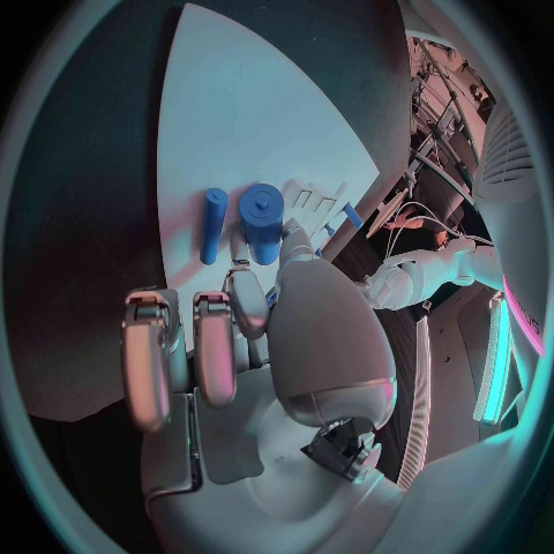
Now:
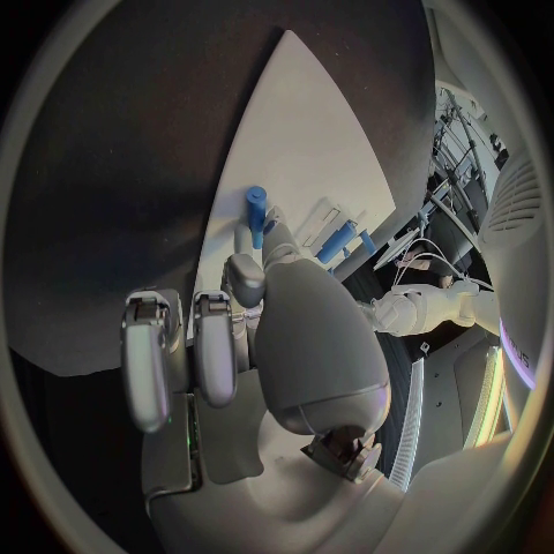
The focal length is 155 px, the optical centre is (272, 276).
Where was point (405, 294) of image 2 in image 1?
[399, 265]
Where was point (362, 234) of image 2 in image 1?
[346, 208]
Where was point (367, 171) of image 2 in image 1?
[338, 138]
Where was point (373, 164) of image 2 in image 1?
[344, 129]
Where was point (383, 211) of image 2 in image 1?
[366, 179]
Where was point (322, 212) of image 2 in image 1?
[290, 198]
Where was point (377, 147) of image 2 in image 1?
[346, 108]
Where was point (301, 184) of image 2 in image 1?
[256, 173]
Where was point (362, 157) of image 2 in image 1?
[329, 123]
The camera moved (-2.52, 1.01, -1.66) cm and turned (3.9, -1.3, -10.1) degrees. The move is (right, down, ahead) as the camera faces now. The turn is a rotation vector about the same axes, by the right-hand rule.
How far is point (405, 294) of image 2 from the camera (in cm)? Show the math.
In image 1: (399, 265)
Lens distortion: too large to triangulate
Depth by eye ≈ 32.7 cm
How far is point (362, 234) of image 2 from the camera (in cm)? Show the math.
In image 1: (346, 208)
Lens distortion: too large to triangulate
Depth by eye ≈ 27.5 cm
